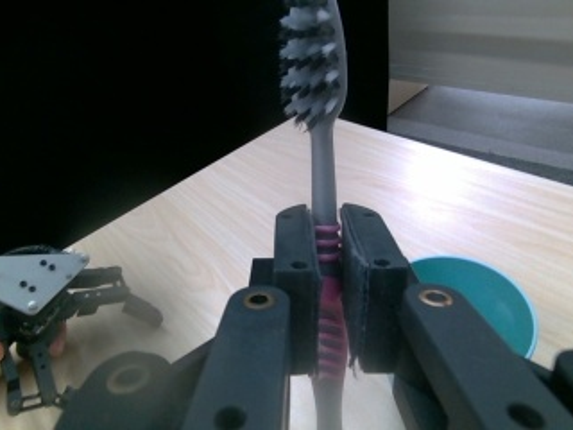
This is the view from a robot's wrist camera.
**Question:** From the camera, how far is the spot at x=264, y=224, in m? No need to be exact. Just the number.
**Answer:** 0.49

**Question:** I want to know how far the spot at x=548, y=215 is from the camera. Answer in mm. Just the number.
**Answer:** 388

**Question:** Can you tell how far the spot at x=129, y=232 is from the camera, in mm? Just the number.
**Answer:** 548

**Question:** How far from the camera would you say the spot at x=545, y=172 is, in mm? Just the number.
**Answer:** 1385

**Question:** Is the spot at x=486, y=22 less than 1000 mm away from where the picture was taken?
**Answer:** Nope

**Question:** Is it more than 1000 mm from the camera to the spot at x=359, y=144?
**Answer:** Nope

